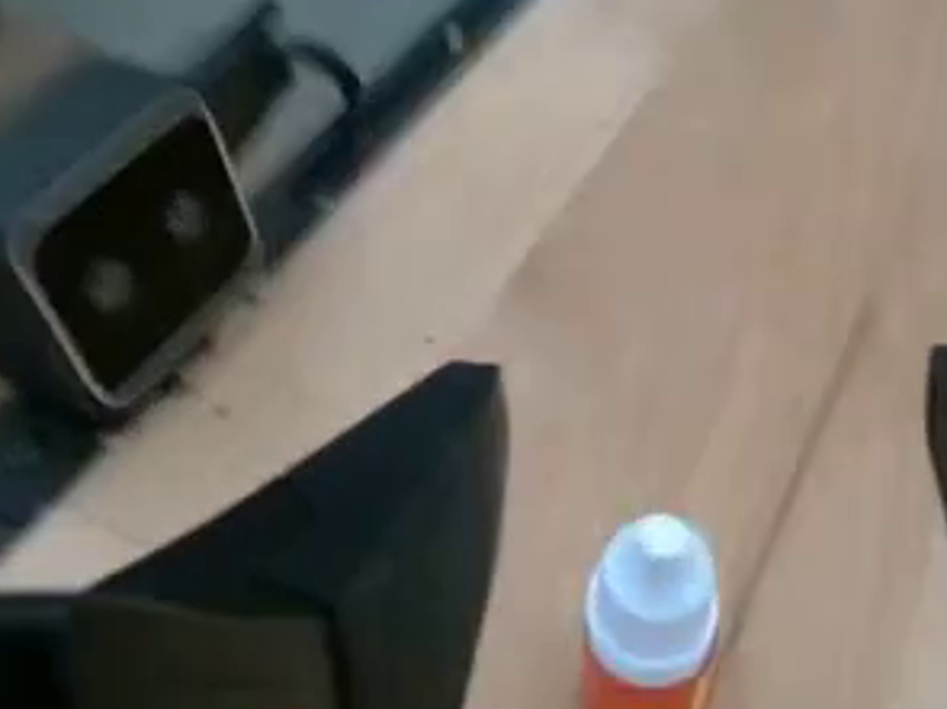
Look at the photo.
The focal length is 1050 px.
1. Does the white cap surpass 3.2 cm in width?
No
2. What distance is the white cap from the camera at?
About 13.2 cm from the camera.
